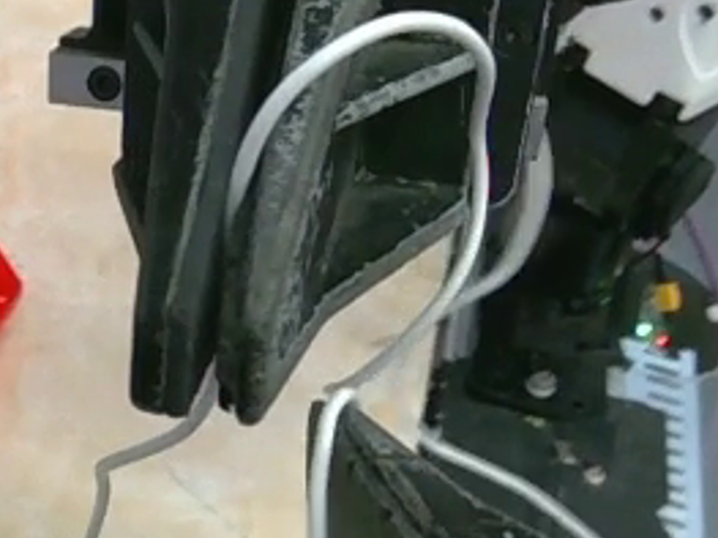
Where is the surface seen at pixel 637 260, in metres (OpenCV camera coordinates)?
(0.134, -0.004, 0.639)

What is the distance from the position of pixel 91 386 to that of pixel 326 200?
1.434 feet

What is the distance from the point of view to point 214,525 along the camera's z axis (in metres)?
0.523

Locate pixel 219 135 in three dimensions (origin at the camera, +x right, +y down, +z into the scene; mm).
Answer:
(-15, -14, 122)

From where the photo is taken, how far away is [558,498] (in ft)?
1.907

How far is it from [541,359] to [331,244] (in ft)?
1.578

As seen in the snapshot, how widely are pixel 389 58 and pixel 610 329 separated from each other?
1.664 feet

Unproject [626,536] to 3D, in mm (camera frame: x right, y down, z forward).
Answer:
(117, 122, 577)

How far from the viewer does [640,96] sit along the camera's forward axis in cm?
55.2

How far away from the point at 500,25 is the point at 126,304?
44.5 cm

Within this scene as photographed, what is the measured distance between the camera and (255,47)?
12.8 cm

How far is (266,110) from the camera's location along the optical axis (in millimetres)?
121

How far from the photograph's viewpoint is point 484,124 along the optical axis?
7.03 inches

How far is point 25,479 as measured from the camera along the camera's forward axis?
509mm

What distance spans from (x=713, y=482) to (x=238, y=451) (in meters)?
0.234

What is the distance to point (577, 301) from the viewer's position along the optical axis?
2.069 ft

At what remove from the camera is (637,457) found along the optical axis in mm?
613
